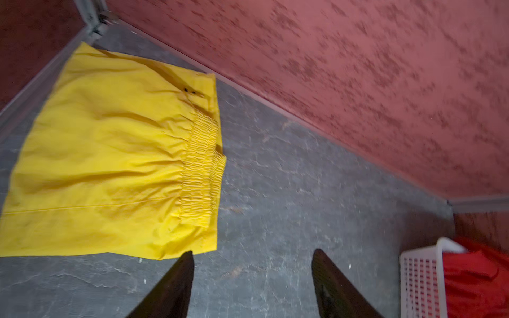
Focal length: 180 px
* **the yellow cloth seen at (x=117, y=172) L/R of the jaws:** left
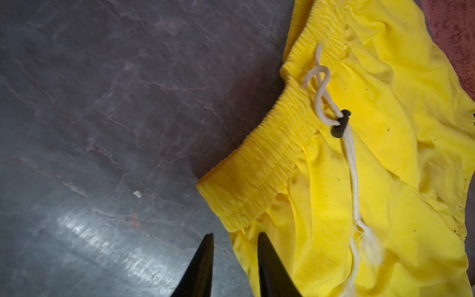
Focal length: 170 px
* **the yellow shorts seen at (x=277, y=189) L/R of the jaws:** right
